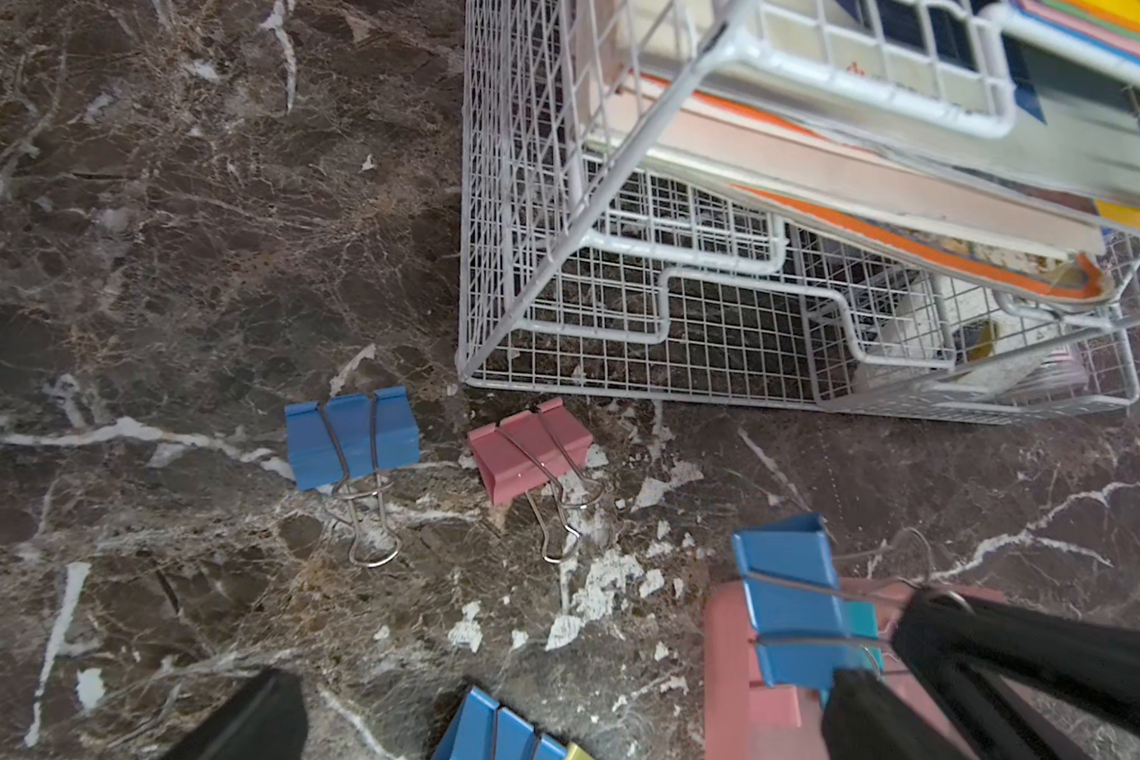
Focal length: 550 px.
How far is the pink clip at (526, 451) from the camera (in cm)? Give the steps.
Actual size ~ 5.2 cm
Opposite edges: (479, 470), (586, 428)
Size in pixels = sqrt((586 - 479)**2 + (470 - 428)**2) = 115 px
Distance = focal length * actual size / size in pixels = 550 * 5.2 / 115 = 24.9 cm
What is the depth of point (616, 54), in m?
0.114
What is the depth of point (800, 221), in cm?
15.6
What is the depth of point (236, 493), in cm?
22.4
